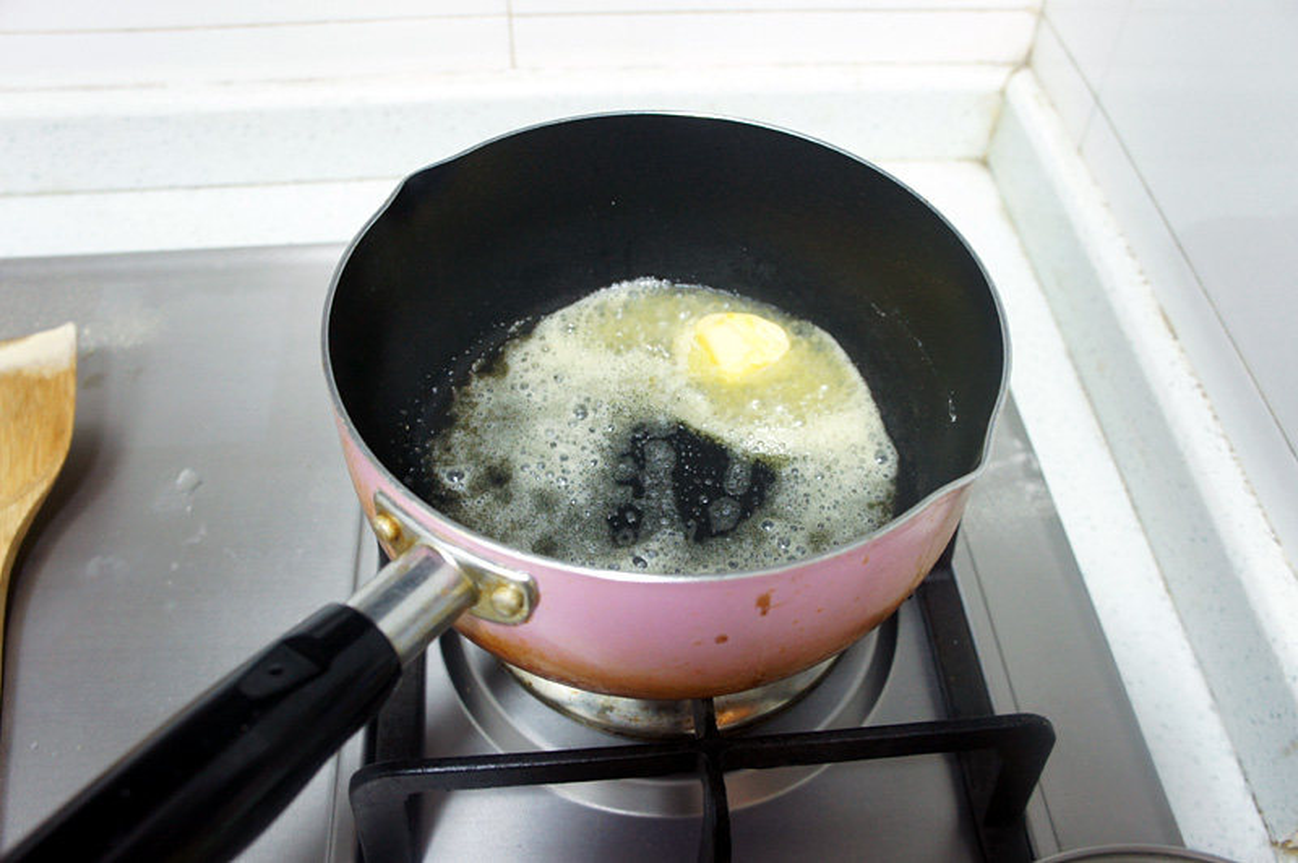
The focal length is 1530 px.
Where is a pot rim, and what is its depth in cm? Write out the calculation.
Location: (646, 578)
Opposite edges: (325, 373), (1006, 388)
Span in pixels = sqrt((1006 - 325)^2 + (388 - 373)^2) = 681 px
Actual span ≈ 16.2 cm
Distance = focal length * actual span / span in pixels = 1530 * 16.2 / 681 = 36.4 cm
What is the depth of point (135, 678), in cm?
45.6
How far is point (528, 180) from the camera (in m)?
0.503
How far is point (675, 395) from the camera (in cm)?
51.8
